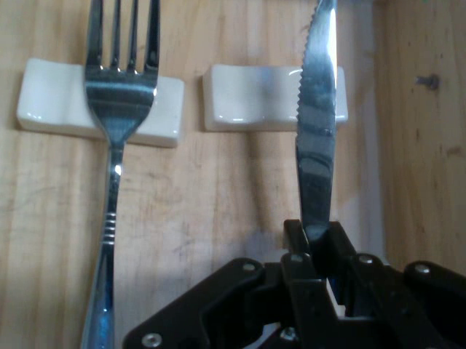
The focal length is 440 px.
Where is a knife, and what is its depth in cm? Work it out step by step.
Pixel: (317, 89)
Opposite edges: (298, 124), (335, 126)
Span in pixels = sqrt((335 - 298)^2 + (126 - 124)^2) = 37 px
Actual span: about 1.4 cm
Distance = focal length * actual span / span in pixels = 440 * 1.4 / 37 = 16.6 cm
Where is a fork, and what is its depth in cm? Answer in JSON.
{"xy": [120, 96], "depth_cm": 20.5}
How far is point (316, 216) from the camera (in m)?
0.173
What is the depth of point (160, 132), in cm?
21.2
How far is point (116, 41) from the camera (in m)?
0.206
